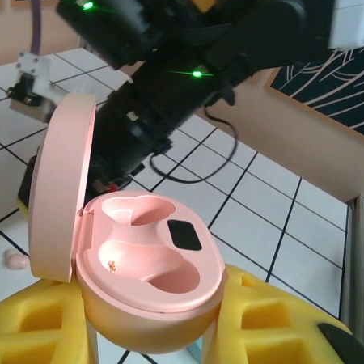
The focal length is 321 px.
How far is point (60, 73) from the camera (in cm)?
67.1
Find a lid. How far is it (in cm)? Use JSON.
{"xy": [64, 195], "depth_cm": 7.0}
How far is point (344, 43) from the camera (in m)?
0.187
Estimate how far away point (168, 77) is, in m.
0.224
